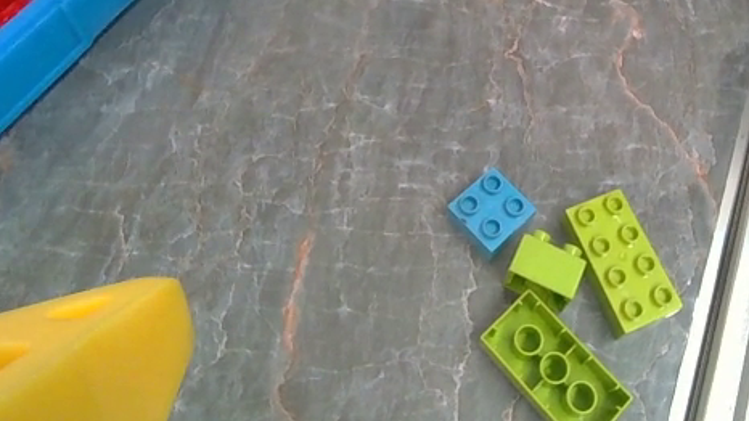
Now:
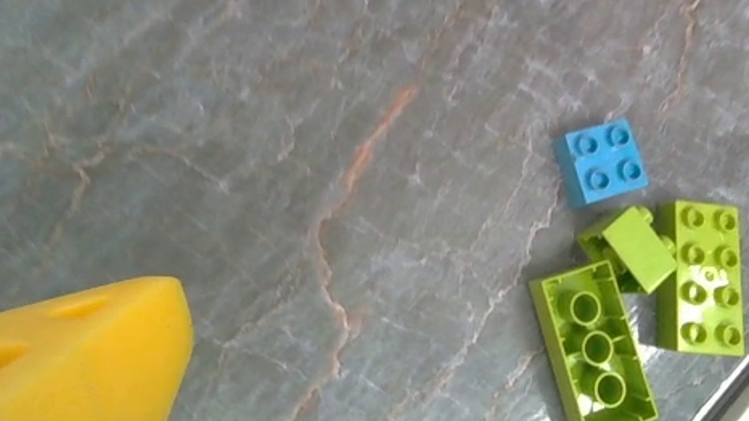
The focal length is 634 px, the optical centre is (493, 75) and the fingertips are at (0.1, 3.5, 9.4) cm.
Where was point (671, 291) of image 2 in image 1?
[598, 286]
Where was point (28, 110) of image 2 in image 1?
out of view
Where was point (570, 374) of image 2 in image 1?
[541, 402]
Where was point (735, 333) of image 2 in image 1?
[666, 291]
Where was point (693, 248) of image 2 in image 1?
[596, 241]
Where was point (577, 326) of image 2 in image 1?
[531, 359]
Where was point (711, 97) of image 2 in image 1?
[563, 111]
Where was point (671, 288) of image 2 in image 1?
[596, 284]
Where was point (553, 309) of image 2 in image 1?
[502, 355]
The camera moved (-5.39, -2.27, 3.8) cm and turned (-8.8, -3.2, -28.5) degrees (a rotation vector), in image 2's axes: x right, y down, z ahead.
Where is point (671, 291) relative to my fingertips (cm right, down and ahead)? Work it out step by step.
Same point in image 1: (598, 286)
Lens distortion: small
Corrected for the turn = (598, 286) rotated by (8.8, 3.2, 28.5) degrees = (541, 219)
Parallax in x = 541 - 671 = -130 px
Pixels from centre = 541 - 493 = 48 px
Depth = (focal length * move right - pixels from centre * move ahead) / parallax = (634 * (-5.39) - 48 * 3.8) / (-130) = (-3417.26 - 182.4) / (-130) = -3599.66 / (-130) = 27.7 cm
Right of the camera = (x - centre x) * depth / focal length = (671 - 493) * 27.7 / 634 = 7.8 cm
Down from the camera = (y - centre y) * depth / focal length = (291 - 75) * 27.7 / 634 = 9.4 cm
Offset = (right, down, depth) - fingertips = (7.8, 9.4, 27.7) - (0.1, 3.5, 9.4) = (7.7, 5.9, 18.3) cm
Would the fingertips close on that exact spot? no
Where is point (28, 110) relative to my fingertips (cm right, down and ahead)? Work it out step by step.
Same point in image 1: out of view, so can't triangulate
Depth ≈ 24.9 cm
Right of the camera ≈ -18.5 cm
Down from the camera ≈ 1.4 cm
Offset = (right, down, depth) - fingertips = (-18.5, 1.4, 24.9) - (0.1, 3.5, 9.4) = (-18.6, -2.1, 15.5) cm
Would the fingertips close on that exact spot? no
